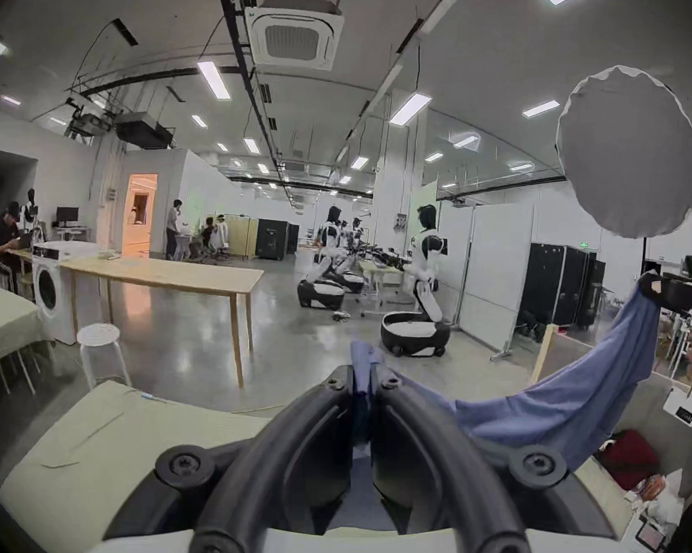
Where along the depth axis is the long light-wood table at (163, 273), counting from the camera? Use metres.
1.42 m
Where along the depth axis is the point at (330, 320), counting from the camera? Use metres.
3.27 m
Where along the depth axis is the point at (507, 103), counting from the camera? Use metres.
3.97 m
